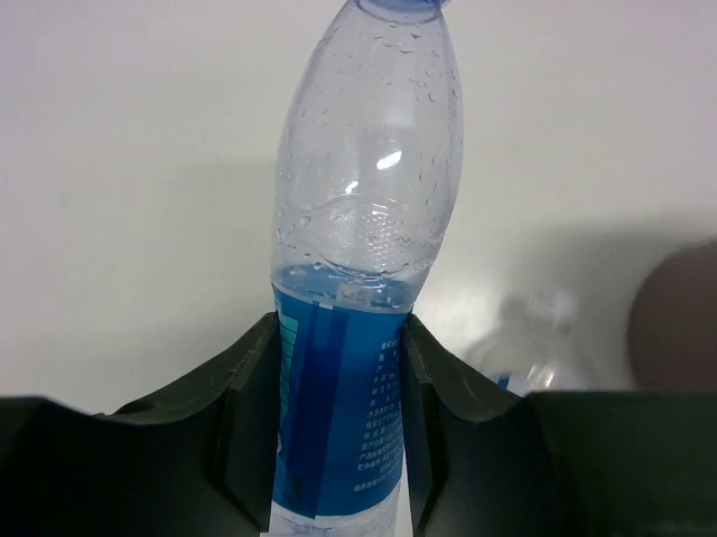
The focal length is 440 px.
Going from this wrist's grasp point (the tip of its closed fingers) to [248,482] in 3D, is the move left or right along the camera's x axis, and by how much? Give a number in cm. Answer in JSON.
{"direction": "left", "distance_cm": 1.7}

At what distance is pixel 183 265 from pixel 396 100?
0.771ft

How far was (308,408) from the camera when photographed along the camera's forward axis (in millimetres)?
121

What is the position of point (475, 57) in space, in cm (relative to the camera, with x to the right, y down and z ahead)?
(9.2, -17.3, 35.5)

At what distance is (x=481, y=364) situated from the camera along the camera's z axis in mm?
313

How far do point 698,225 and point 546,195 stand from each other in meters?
0.118

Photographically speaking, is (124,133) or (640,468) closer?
(640,468)

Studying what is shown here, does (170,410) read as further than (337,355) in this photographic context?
No

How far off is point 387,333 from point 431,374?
0.032m

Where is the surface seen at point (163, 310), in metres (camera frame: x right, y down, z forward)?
(-0.146, 0.030, 0.319)

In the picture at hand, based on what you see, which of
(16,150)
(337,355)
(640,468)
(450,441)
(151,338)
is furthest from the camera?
(16,150)

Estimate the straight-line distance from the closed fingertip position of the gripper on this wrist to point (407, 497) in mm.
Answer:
202

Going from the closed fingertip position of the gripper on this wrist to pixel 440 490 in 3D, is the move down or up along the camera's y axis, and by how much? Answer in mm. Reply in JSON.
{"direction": "down", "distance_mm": 17}

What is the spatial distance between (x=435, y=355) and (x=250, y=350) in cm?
4.5

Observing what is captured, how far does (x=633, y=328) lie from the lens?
1.040ft

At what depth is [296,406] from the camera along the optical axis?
0.400ft

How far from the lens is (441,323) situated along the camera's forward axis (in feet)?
1.044

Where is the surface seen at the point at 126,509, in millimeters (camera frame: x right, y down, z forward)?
(-28, 28, 50)

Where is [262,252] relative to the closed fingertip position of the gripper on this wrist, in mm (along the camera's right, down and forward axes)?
(-68, -31, 178)

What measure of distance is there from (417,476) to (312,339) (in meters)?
0.043

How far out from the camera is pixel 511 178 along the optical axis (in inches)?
13.29

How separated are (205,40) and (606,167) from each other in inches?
13.28

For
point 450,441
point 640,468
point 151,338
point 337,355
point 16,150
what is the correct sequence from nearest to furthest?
point 640,468 < point 450,441 < point 337,355 < point 151,338 < point 16,150

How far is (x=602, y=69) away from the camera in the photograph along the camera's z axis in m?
0.354

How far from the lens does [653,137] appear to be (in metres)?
0.344

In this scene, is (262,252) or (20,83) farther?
(20,83)

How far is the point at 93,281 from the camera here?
32.2 centimetres
